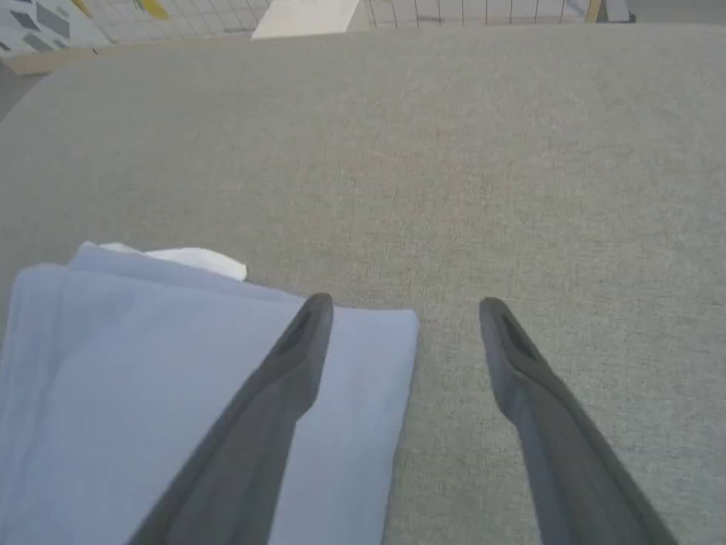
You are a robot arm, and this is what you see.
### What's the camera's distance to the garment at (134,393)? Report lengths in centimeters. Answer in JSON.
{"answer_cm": 22.2}

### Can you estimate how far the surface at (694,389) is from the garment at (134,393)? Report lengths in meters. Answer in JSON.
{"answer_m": 0.295}

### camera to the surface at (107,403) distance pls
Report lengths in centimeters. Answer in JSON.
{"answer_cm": 22.3}

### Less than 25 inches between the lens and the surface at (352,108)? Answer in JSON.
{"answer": true}

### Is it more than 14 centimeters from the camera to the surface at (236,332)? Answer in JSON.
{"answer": true}

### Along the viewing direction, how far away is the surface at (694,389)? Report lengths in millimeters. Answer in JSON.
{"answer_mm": 162}

